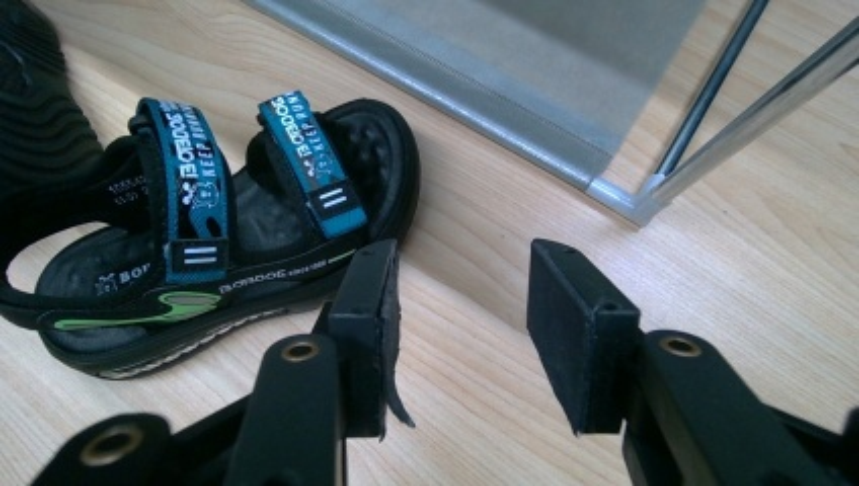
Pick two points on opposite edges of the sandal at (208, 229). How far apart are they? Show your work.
Real size ≈ 9.9 cm
Endpoints: (158, 102), (245, 323)
Size in pixels = sqrt((245 - 158)^2 + (323 - 102)^2) = 238 px
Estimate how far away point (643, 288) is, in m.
0.223
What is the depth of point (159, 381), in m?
0.212
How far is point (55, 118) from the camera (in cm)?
23.5
